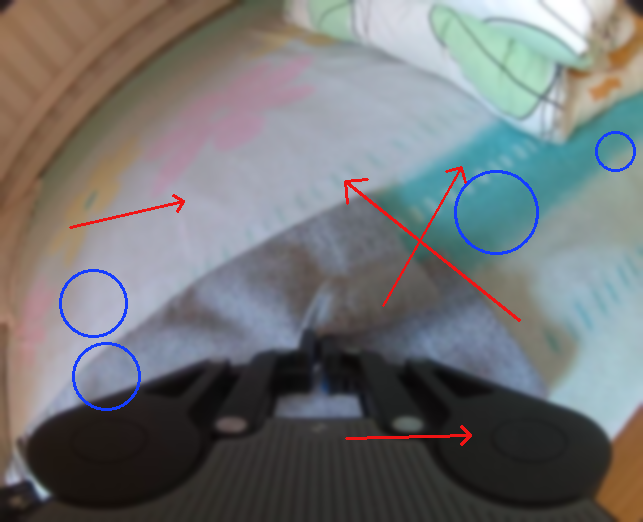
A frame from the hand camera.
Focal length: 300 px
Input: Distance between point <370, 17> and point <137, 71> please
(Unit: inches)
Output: 39in
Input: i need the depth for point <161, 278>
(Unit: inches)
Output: 10in
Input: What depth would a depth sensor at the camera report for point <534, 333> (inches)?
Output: 6in
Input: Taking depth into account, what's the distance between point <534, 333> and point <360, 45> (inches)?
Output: 15in
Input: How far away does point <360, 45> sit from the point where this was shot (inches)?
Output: 12in
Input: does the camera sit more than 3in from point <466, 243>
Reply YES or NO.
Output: YES
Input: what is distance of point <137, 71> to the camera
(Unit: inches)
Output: 30in
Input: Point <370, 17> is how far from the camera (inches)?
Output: 9in
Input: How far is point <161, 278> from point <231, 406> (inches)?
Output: 9in
